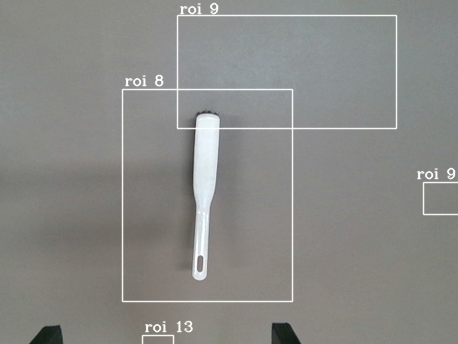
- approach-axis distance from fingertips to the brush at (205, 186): 17.5 in
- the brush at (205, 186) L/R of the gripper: right
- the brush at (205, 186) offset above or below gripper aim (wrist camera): up: 1.3 in
